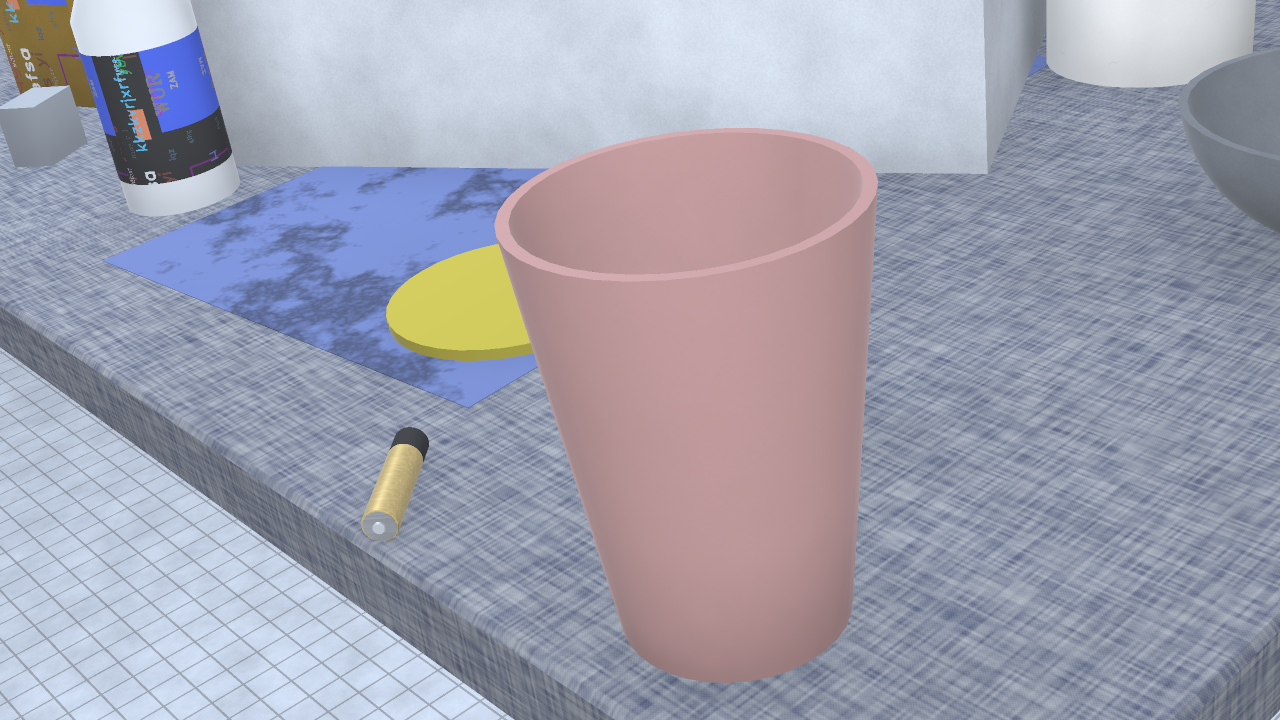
1. the block at column 42, row 126 vs the cup at column 708, row 381, which is further away
A) the cup
B) the block
B) the block
2. In the actual world, the battery at column 395, row 485 is how far from the block at column 42, row 126?
A) 0.05 m
B) 0.21 m
C) 0.42 m
D) 0.11 m
C) 0.42 m
3. I want to know how far the spot at column 589, row 519 is from the camera.
A) 0.54 m
B) 0.34 m
B) 0.34 m
4. Distance from camera to the battery at column 395, row 485: does it exceed 0.9 m?
A) Yes
B) No
B) No
5. Compared with the spot at column 7, row 23, is the spot at column 864, row 534 closer to the camera?
A) Yes
B) No
A) Yes
6. Measure the spot at column 864, row 534 to the spot at column 7, row 23, straight line.
A) 0.65 m
B) 1.09 m
A) 0.65 m
